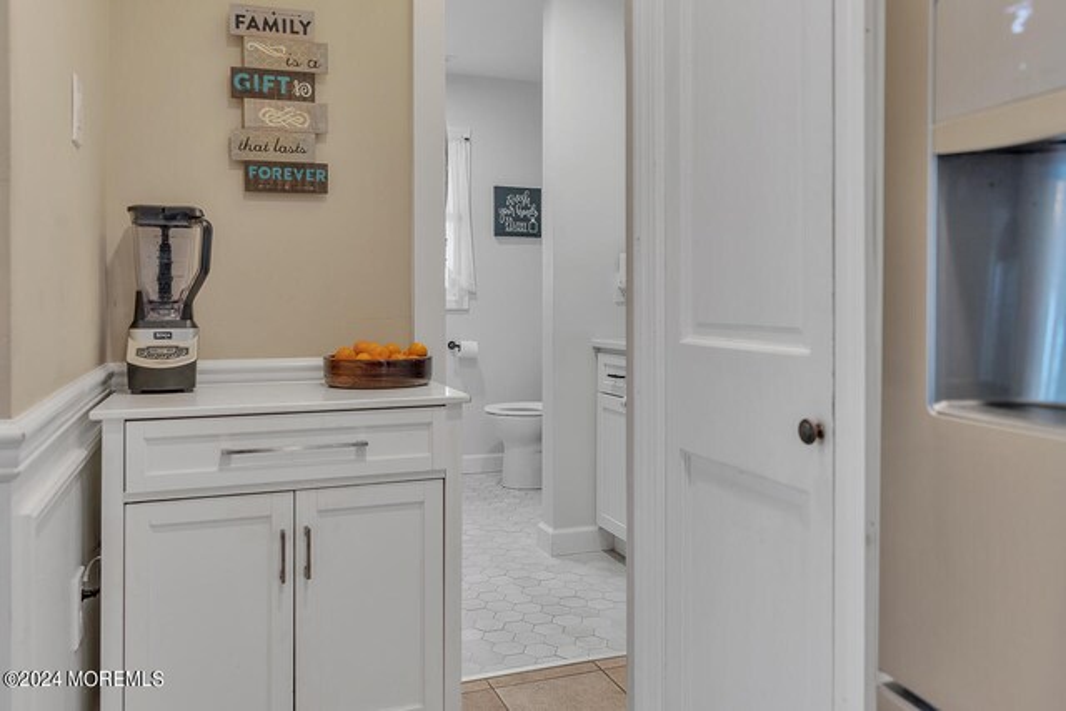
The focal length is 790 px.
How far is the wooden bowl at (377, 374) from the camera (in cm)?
204.1
